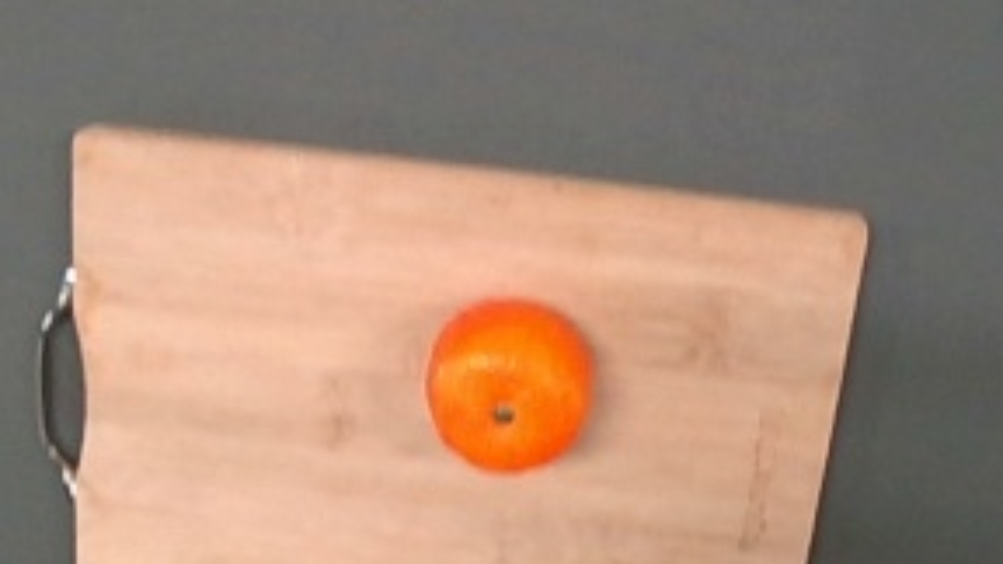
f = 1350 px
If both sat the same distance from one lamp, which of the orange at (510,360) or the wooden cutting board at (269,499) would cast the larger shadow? the wooden cutting board
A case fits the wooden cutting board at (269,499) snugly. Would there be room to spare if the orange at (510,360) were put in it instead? yes
